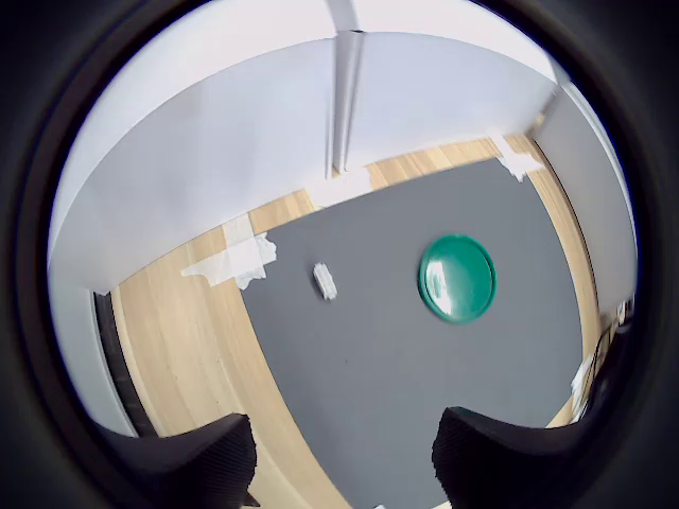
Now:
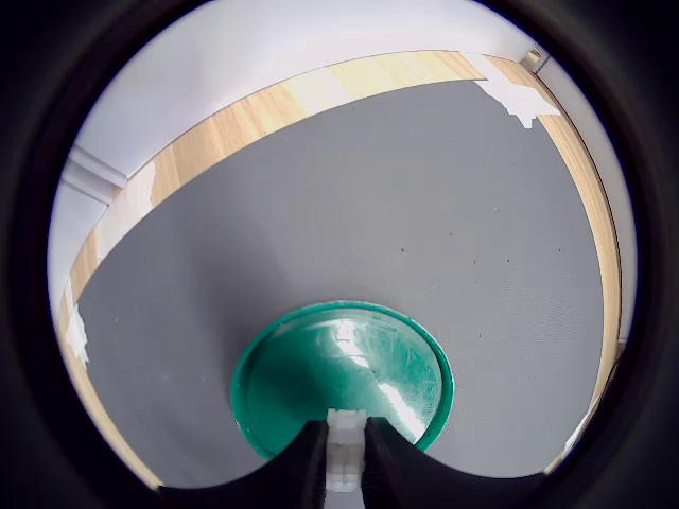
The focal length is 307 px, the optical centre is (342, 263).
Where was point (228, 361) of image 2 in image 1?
[416, 254]
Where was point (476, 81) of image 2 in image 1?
[497, 157]
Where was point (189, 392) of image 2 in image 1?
[392, 272]
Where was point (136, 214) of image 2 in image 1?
[359, 190]
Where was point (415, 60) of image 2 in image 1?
[472, 147]
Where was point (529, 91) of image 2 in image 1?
[526, 157]
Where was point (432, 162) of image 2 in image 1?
[480, 195]
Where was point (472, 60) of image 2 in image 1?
[496, 143]
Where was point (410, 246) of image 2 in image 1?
[475, 221]
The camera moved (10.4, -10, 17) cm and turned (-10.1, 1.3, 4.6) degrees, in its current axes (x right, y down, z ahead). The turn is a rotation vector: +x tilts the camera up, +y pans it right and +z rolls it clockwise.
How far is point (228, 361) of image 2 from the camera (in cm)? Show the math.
Match in image 1: (416, 254)
Lens distortion: too large to triangulate
Estimated depth ≈ 10.3 cm
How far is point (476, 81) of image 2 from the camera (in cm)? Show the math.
Match in image 1: (497, 157)
Lens distortion: too large to triangulate
Estimated depth ≈ 12.5 cm
